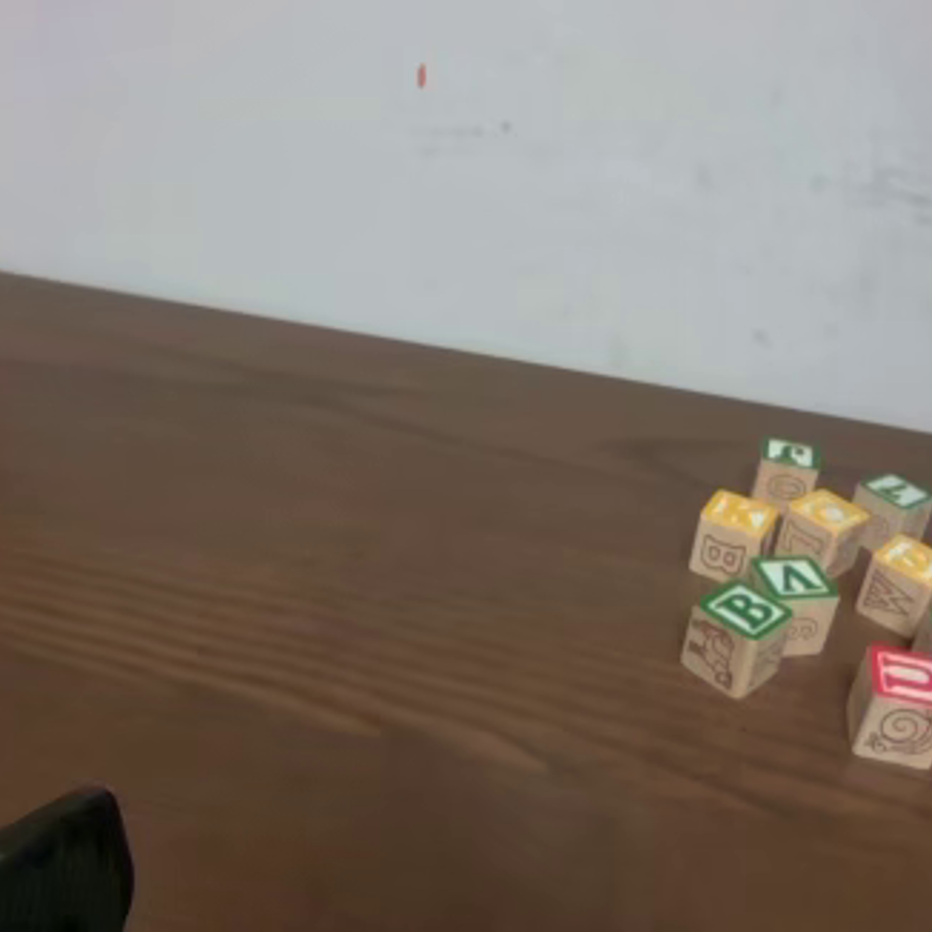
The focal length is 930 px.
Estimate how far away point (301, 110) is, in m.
0.576
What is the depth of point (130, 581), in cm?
38.2
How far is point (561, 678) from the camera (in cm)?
36.3
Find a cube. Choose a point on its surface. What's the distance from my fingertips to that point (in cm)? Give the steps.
Where the fingertips would meet: at (560, 846), depth ≈ 9.5 cm
Cube: at (901, 696), depth ≈ 33.1 cm
Ahead = object depth - fingertip depth = 33.1 - 9.5 = 23.6 cm
Right of the fingertips ≈ 11.9 cm
Down from the fingertips ≈ 3.0 cm
Distance = sqrt(ahead^2 + right^2 + down^2) = sqrt(23.6^2 + 11.9^2 + 3.0^2) = 26.6 cm
